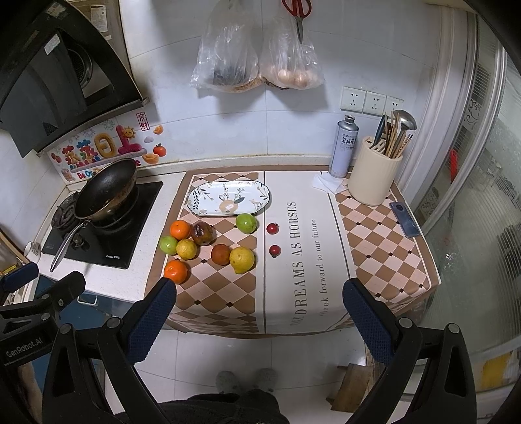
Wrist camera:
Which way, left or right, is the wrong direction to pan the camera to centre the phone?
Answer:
Left
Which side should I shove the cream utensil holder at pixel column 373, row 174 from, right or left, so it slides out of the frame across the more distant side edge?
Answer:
Right
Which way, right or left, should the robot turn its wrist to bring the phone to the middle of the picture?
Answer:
Right
